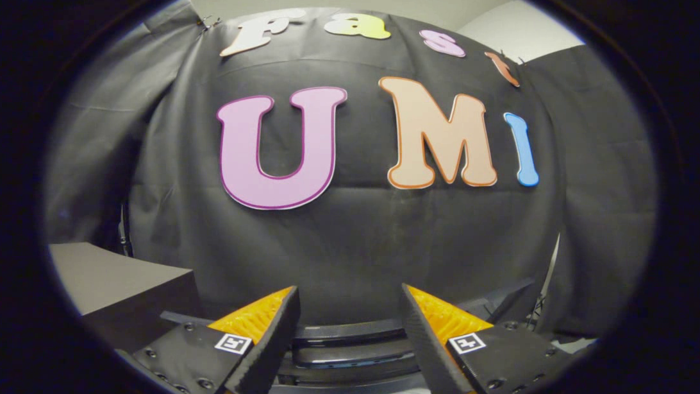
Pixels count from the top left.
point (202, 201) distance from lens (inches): 15
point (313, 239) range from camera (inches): 15
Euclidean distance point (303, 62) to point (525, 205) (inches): 30
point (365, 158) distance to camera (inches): 16
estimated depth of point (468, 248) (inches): 17
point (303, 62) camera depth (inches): 17
